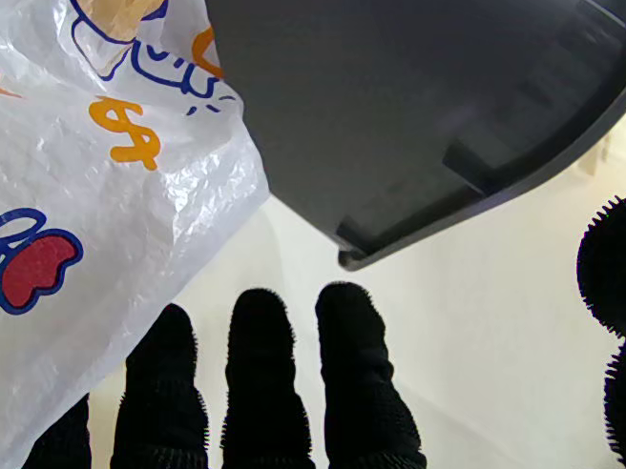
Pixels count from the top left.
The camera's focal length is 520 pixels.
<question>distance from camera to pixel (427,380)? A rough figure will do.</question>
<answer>20 inches</answer>
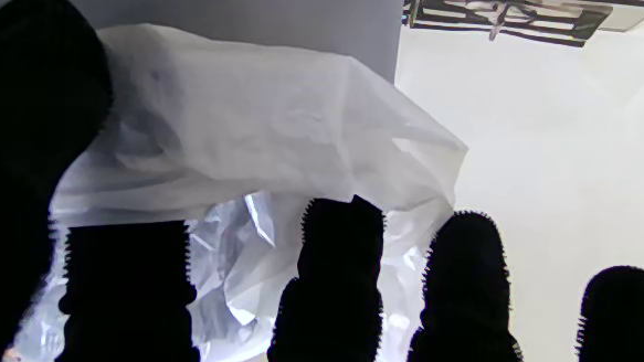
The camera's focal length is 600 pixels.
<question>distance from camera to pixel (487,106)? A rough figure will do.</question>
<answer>22 inches</answer>
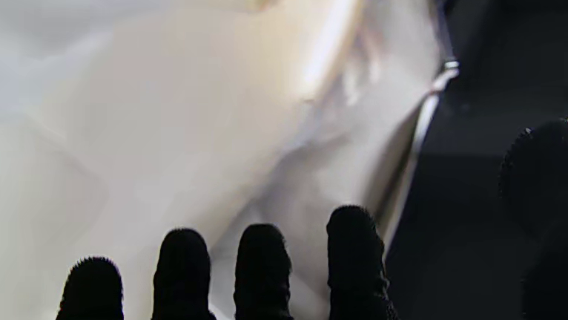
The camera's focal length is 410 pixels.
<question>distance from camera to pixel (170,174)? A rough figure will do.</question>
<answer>19 inches</answer>
